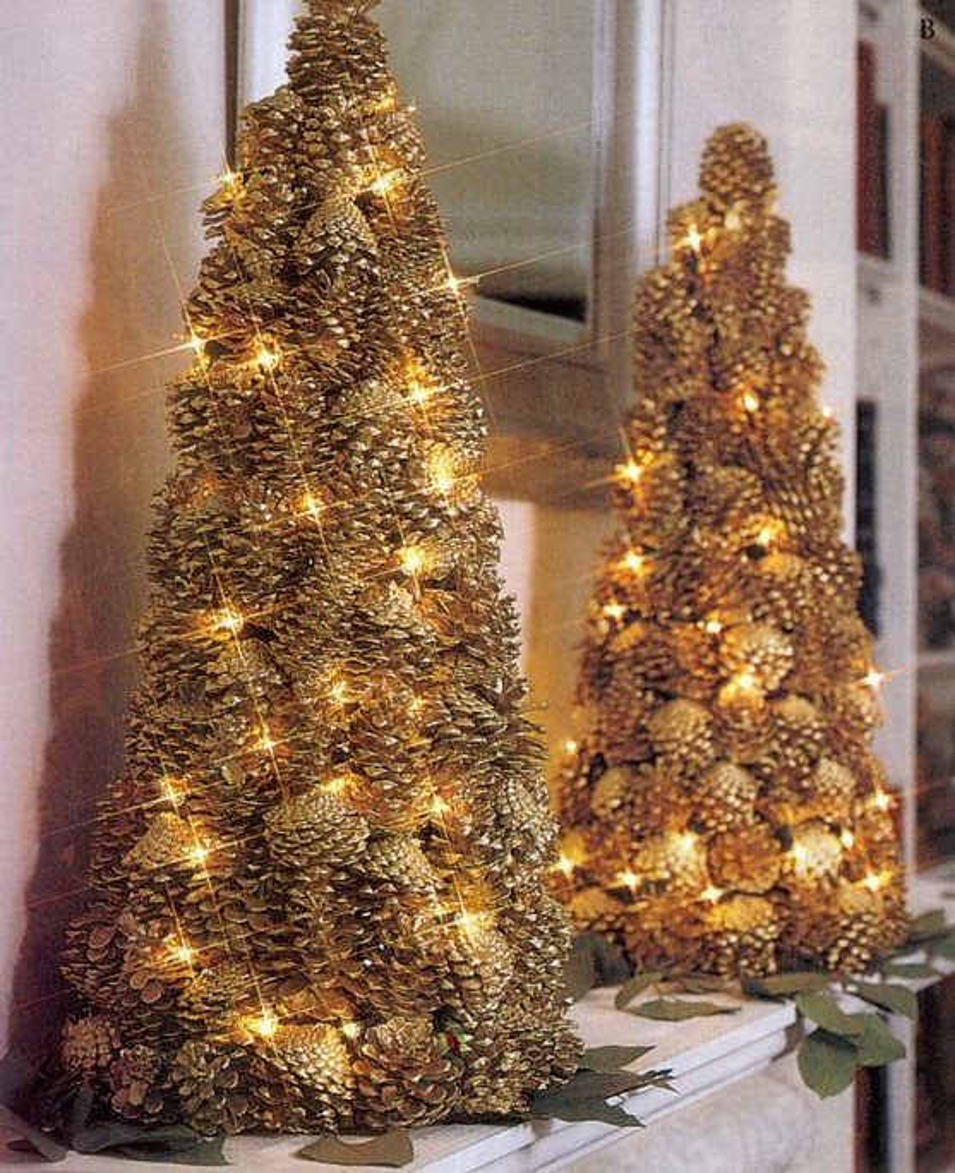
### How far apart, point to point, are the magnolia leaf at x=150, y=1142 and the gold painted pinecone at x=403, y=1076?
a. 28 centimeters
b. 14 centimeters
b

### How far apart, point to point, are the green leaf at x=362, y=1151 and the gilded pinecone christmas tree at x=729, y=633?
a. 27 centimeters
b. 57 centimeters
b

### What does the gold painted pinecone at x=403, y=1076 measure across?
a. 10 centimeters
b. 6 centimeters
b

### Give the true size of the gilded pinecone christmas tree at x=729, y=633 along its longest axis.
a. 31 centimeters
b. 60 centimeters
b

